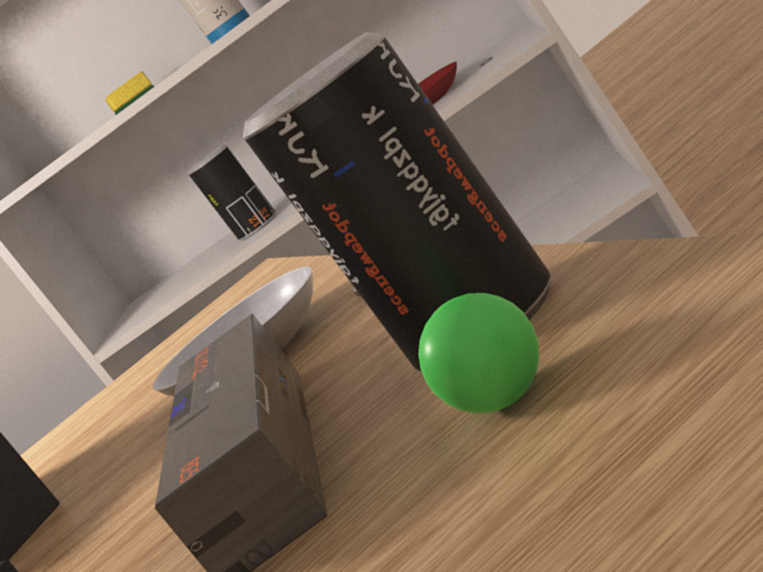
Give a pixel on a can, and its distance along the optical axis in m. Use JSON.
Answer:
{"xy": [392, 191], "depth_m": 0.467}

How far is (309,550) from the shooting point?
0.430m

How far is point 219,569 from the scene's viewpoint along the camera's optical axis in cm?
44.5

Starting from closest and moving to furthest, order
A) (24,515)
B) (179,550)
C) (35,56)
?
(179,550)
(24,515)
(35,56)

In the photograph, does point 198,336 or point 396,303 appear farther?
point 198,336

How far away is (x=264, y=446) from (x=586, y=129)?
1.550 meters

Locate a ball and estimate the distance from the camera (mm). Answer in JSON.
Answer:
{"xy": [478, 353], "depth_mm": 407}

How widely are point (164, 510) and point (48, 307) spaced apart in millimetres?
1343

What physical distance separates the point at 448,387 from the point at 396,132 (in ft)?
0.342

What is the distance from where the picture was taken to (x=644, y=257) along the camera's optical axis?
46.9cm

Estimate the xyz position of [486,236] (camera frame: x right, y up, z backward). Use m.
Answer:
(0.039, 0.019, -0.480)

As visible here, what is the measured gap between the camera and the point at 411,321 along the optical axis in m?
0.486

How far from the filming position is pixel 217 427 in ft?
1.563

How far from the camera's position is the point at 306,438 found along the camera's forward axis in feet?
1.697

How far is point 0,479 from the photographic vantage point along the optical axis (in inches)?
27.91

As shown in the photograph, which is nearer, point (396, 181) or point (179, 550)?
point (396, 181)

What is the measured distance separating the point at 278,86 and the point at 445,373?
1539 millimetres

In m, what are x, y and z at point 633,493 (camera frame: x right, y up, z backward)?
(0.064, -0.052, -0.324)

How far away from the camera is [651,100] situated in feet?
14.103
